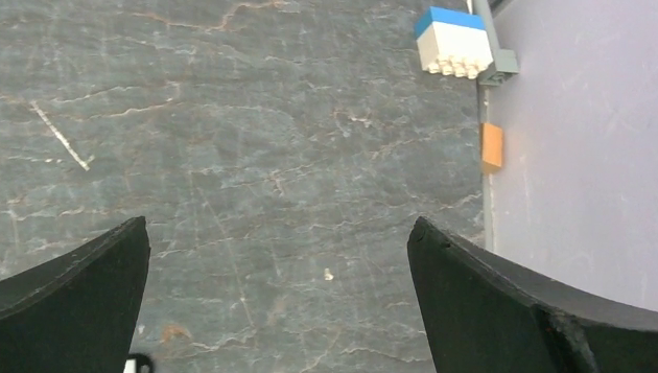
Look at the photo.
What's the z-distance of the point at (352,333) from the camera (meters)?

0.351 m from the camera.

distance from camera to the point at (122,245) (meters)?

I'd estimate 0.119 m.

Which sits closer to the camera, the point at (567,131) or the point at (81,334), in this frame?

The point at (81,334) is closest.

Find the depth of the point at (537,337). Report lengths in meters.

I'd estimate 0.079 m.

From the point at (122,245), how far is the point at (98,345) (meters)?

My estimate is 0.027 m.

